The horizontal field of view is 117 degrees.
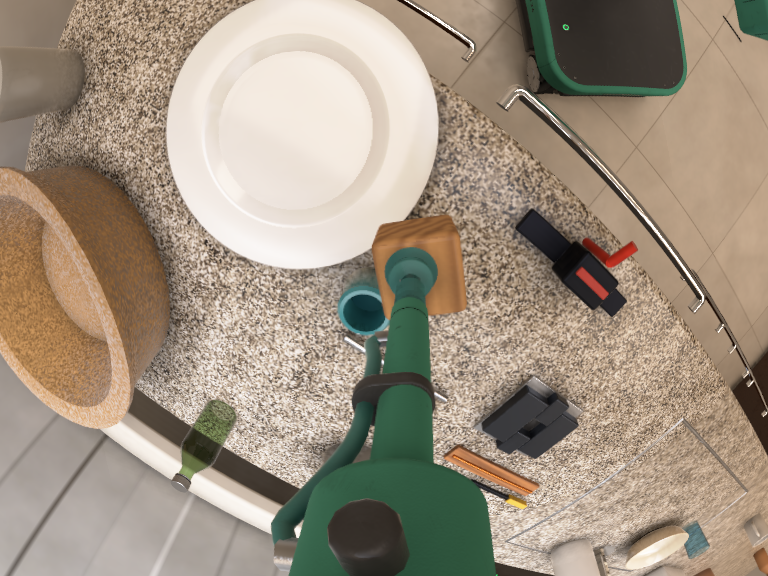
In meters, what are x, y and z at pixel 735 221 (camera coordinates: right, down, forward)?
(1.562, -0.295, 1.139)

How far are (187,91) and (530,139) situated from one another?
1.12m

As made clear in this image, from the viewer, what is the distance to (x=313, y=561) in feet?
0.18

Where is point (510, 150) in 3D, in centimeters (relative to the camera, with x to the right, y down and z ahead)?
(12.9, -14.0, 35.2)

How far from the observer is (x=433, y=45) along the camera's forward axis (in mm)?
1043

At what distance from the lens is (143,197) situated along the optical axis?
406 millimetres

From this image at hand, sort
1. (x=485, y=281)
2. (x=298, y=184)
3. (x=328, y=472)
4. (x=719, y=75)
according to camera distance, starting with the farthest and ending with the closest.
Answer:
(x=719, y=75)
(x=485, y=281)
(x=298, y=184)
(x=328, y=472)

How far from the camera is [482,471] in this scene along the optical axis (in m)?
0.54

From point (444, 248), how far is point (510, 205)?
0.631 ft

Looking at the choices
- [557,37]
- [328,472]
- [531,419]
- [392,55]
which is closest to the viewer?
[328,472]

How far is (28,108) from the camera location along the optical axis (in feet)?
0.89

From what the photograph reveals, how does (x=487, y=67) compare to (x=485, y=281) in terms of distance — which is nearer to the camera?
(x=485, y=281)

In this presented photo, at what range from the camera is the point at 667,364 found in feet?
1.45

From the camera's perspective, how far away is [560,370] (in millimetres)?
460

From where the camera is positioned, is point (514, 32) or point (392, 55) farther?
point (514, 32)

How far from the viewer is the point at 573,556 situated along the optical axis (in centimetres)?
62.1

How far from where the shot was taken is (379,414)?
109mm

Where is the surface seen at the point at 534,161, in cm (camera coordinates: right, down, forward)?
(15.6, -13.2, 35.6)

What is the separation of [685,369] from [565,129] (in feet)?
1.34

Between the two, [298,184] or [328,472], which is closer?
[328,472]

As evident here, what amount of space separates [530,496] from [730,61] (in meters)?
1.75

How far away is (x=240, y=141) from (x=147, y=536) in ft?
2.05

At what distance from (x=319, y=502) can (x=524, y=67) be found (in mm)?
1331
